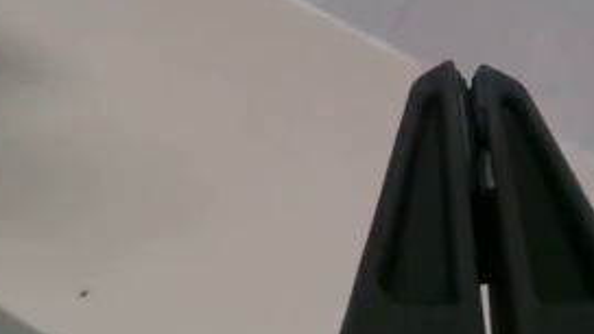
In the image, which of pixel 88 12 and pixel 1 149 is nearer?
pixel 1 149

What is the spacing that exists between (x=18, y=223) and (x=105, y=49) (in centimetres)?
23.0

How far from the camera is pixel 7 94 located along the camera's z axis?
1.870ft

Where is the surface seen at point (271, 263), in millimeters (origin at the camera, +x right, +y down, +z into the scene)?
(-15, 66, 514)

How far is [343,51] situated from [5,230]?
0.447 m

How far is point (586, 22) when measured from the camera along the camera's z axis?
824 mm

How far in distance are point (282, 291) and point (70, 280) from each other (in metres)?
0.130

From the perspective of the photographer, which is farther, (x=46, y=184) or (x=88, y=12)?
(x=88, y=12)

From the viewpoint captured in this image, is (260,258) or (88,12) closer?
(260,258)

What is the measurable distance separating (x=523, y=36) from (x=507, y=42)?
0.022m

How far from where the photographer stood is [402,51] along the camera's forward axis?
93.8cm

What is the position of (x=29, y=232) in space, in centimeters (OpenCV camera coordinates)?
(-16.0, 3.9, 47.6)

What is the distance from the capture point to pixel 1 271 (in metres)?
0.451

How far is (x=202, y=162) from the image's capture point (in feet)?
1.892

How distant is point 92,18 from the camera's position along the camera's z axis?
69.5 cm

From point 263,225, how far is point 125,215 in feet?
0.313

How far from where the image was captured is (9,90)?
0.576 m

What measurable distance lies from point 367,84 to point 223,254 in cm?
32.9

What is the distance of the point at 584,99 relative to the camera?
2.851ft

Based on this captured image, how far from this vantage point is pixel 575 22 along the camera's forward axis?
829 millimetres

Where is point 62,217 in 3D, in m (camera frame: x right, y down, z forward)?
(-0.146, 0.031, 0.492)
